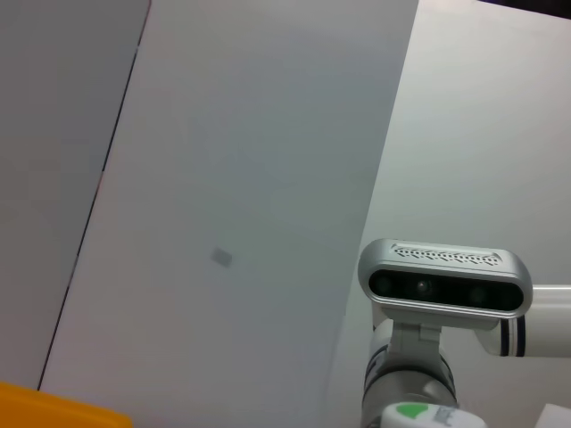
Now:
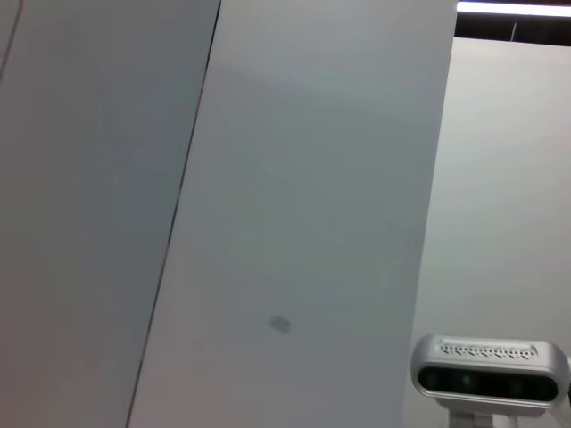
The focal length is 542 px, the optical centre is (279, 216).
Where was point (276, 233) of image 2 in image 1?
[223, 163]
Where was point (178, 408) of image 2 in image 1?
[107, 338]
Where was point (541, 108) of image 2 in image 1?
[495, 68]
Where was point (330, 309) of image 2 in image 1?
[274, 246]
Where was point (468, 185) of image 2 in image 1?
[418, 139]
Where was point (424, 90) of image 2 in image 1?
[390, 24]
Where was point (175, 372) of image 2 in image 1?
[105, 300]
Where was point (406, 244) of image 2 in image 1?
[357, 185]
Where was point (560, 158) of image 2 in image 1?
[508, 120]
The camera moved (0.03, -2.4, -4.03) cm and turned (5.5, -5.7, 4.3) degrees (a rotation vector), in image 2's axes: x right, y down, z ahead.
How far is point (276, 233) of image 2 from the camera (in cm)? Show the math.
Match in image 1: (223, 163)
Lens distortion: small
Without the rotation = (223, 163) rotated by (-5.5, 5.7, -4.3) degrees = (275, 218)
Disparity in y = 218 - 233 = -15 px
Pixels from centre = 218 - 216 = 2 px
Depth = (focal length · move down - pixels from centre · move ahead) / disparity = (542 · (-2.4) - 2 · (-4.03)) / (-15) = (-1300.8 - (-8.06)) / (-15) = -1292.74 / (-15) = 86.2 cm
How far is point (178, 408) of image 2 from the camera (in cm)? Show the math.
Match in image 1: (107, 338)
Lens distortion: small
Without the rotation = (107, 338) rotated by (-5.5, 5.7, -4.3) degrees = (172, 401)
Disparity in y = 401 - 408 = -7 px, too small to triangulate
Depth by eye ≈ 82.2 cm
